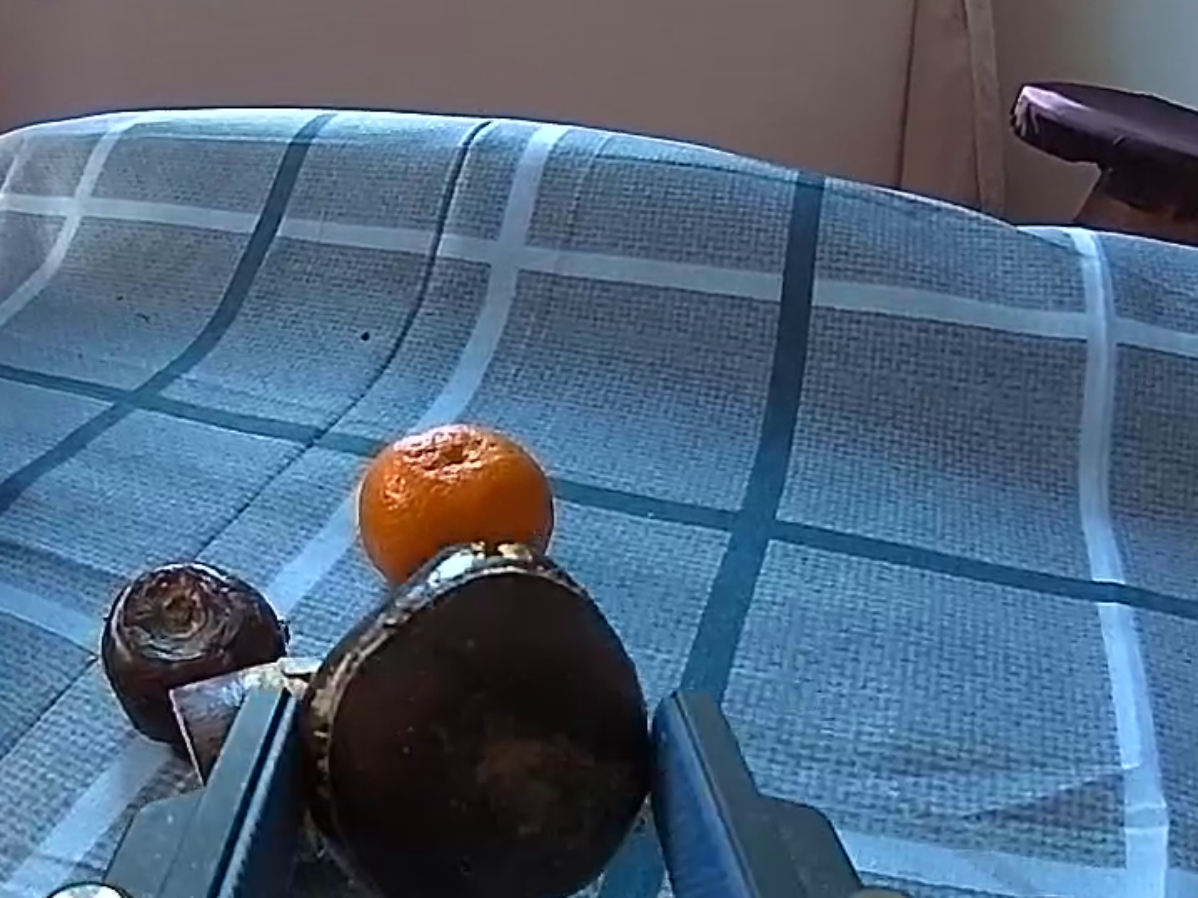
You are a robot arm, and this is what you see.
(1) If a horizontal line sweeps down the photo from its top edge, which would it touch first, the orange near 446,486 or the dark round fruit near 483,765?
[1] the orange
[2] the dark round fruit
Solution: 1
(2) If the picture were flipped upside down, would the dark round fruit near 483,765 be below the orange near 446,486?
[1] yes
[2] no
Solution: 2
